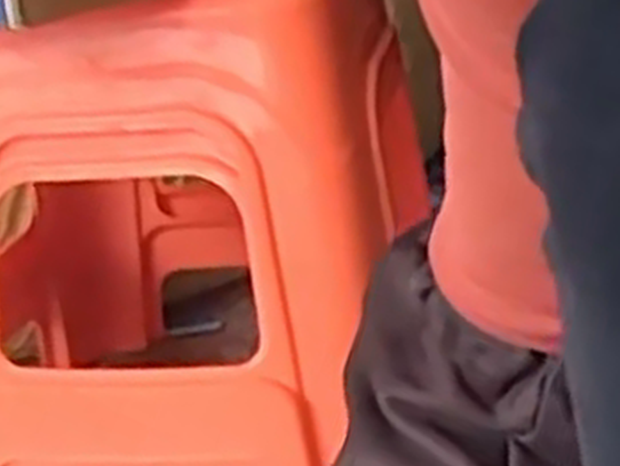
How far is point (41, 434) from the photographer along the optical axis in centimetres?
68.8

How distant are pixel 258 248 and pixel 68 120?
0.394 ft

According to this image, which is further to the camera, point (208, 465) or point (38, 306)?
point (38, 306)

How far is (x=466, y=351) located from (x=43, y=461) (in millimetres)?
391

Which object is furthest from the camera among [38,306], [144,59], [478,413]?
[38,306]

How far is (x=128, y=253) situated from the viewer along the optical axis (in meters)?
0.95

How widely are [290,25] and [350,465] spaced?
0.29 metres

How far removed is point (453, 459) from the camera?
35.8cm

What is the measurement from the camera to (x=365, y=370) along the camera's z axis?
1.257ft

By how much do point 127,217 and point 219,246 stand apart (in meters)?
0.09

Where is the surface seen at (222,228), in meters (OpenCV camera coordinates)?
(-0.070, -0.004, 0.985)

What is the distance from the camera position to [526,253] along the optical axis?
312mm

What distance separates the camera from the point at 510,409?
1.174 feet

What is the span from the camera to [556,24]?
0.560 ft

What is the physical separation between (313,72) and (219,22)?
5.5cm

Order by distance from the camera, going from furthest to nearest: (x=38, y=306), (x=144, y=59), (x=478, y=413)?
1. (x=38, y=306)
2. (x=144, y=59)
3. (x=478, y=413)

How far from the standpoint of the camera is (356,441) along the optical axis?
1.248ft

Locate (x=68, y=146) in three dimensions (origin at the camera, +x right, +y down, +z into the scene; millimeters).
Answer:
(-126, -45, 636)

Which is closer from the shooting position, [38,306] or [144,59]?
[144,59]

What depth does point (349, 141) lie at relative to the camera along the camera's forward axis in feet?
2.10

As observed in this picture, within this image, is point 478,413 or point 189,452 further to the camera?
point 189,452

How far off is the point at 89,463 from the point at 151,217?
0.30 metres

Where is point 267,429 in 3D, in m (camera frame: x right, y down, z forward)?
(-0.022, 0.104, 0.659)
